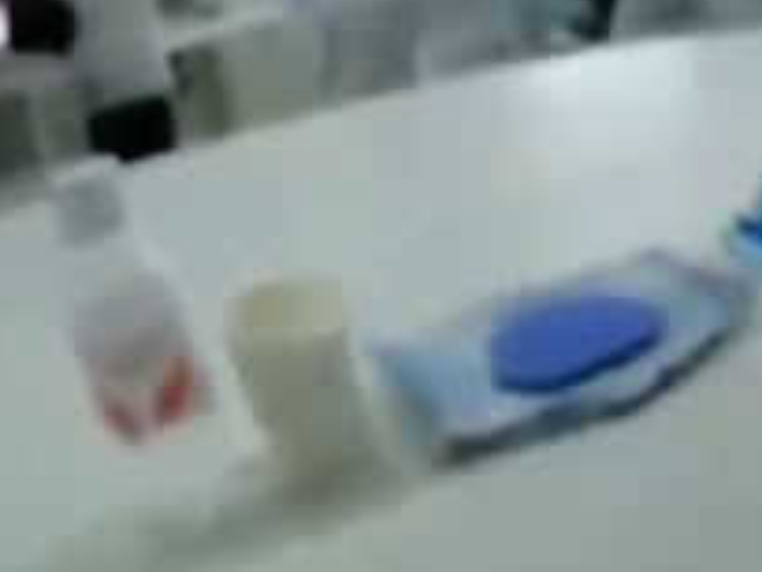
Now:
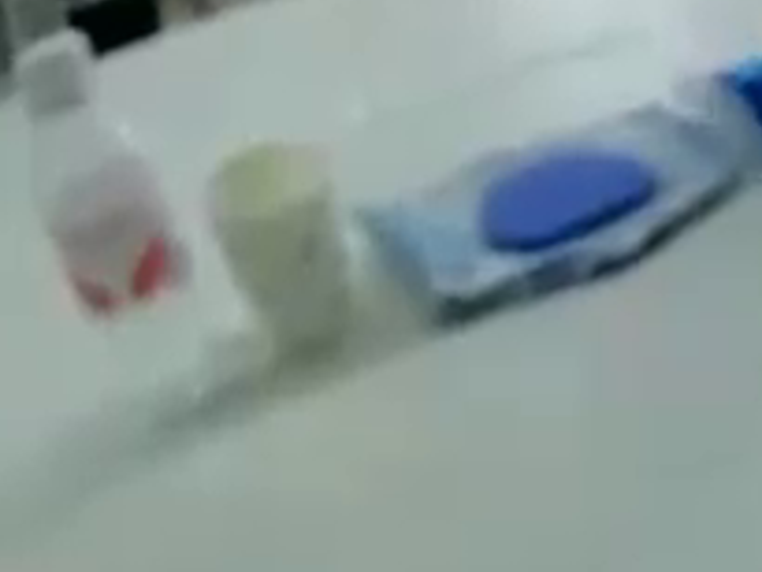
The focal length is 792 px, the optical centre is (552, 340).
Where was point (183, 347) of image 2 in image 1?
[201, 467]
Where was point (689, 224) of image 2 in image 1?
[696, 367]
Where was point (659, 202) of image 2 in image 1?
[667, 345]
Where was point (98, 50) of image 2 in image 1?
[123, 165]
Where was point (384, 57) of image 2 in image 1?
[400, 188]
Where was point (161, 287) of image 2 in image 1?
[184, 413]
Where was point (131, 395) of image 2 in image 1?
[147, 512]
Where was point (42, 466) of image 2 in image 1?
out of view
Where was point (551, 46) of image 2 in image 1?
[563, 183]
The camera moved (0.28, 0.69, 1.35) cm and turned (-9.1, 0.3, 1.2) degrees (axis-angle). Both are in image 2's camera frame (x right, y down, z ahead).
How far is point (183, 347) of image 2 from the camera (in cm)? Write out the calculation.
Match in image 1: (201, 467)
Lens distortion: too large to triangulate
Estimated depth ~ 38.3 cm
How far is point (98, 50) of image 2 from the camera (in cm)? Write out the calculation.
Match in image 1: (123, 165)
Lens distortion: too large to triangulate
Estimated depth ~ 230.4 cm
